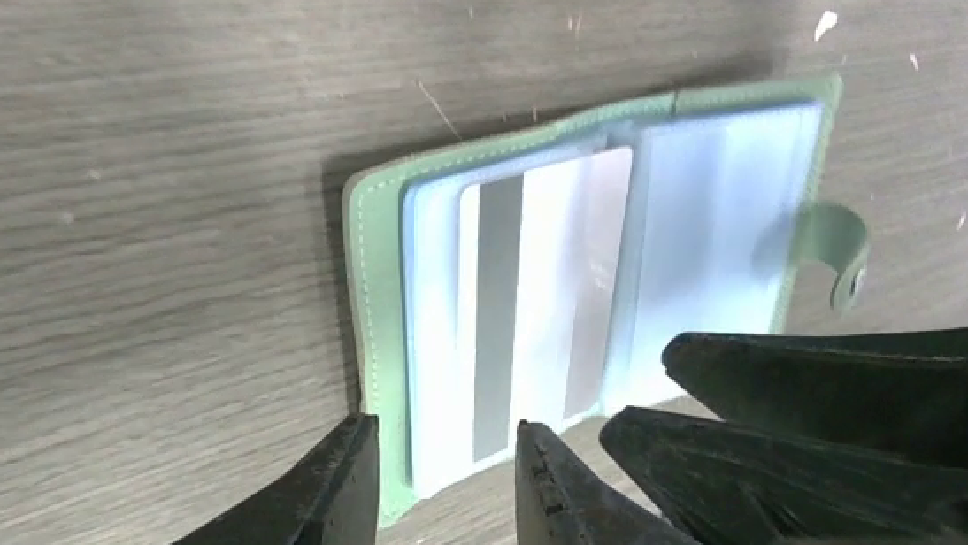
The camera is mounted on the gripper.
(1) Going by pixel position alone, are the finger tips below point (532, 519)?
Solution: No.
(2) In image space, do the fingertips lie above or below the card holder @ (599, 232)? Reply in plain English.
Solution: The fingertips appear below the card holder @ (599, 232) in the picture.
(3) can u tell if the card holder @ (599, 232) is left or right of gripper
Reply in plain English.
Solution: I'm going with right.
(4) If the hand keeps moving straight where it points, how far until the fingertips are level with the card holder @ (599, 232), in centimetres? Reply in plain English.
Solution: About 7.3 centimetres, forward only.
